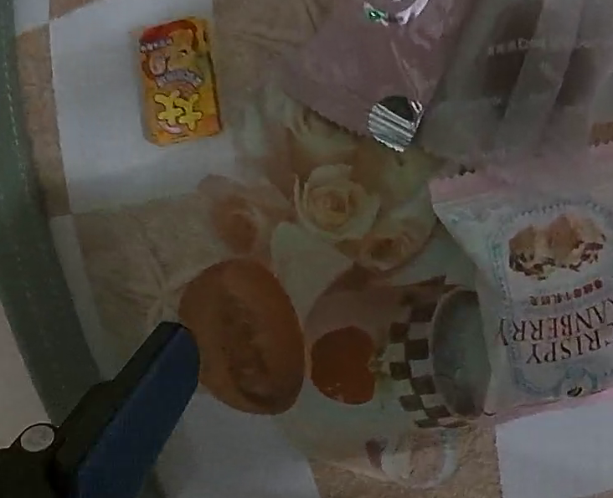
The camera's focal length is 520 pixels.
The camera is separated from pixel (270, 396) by 7 in.
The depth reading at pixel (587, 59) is 4 in.
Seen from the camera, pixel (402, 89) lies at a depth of 5 in.
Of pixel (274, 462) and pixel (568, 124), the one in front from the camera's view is pixel (568, 124).
